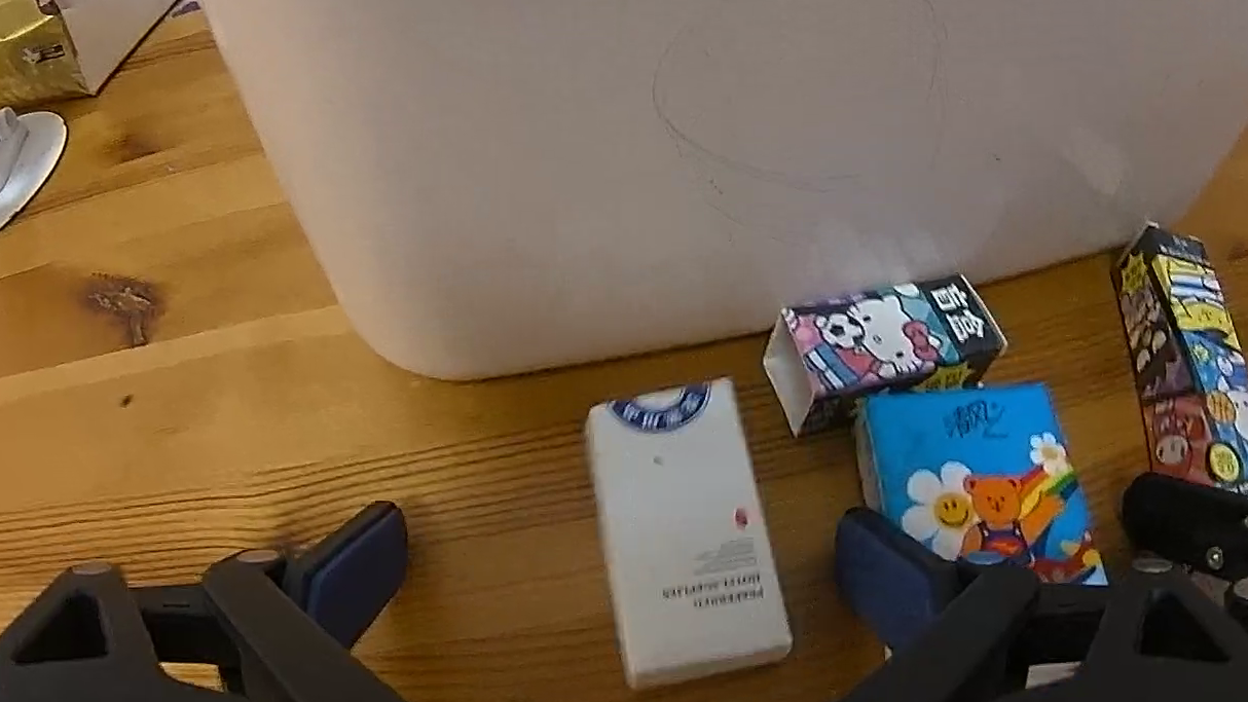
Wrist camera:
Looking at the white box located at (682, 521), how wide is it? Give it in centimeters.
3.2 cm
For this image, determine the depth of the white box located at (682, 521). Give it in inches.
5.8 in
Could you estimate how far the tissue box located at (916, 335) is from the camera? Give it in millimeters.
165 mm
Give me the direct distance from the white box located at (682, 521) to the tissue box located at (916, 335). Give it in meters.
0.068 m
